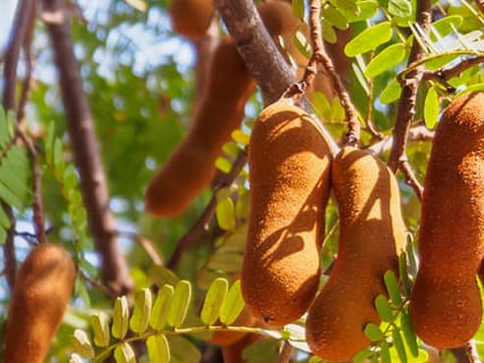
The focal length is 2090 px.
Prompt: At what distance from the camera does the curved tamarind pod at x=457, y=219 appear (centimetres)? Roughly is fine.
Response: roughly 74 centimetres

